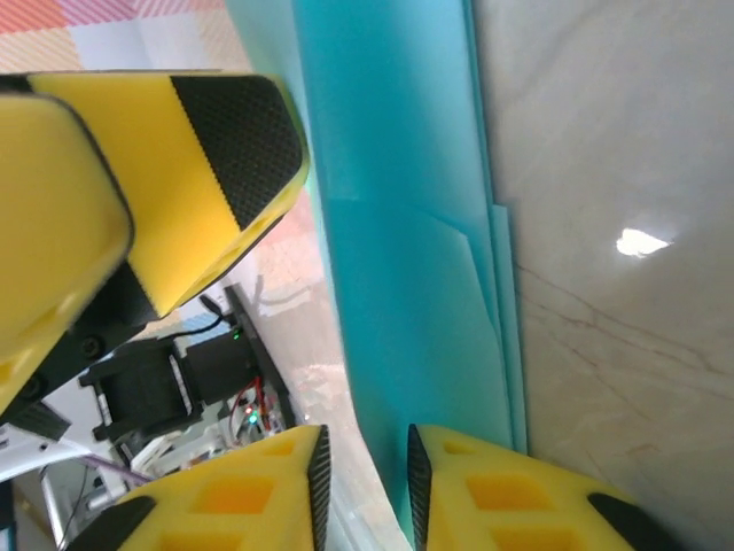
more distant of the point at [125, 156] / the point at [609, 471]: The point at [125, 156].
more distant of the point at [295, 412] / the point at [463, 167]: The point at [295, 412].
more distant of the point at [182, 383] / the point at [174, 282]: The point at [182, 383].
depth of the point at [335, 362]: 7.5 inches.
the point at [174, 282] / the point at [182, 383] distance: 13.8 inches.
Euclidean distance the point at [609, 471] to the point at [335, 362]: 5.3 inches.
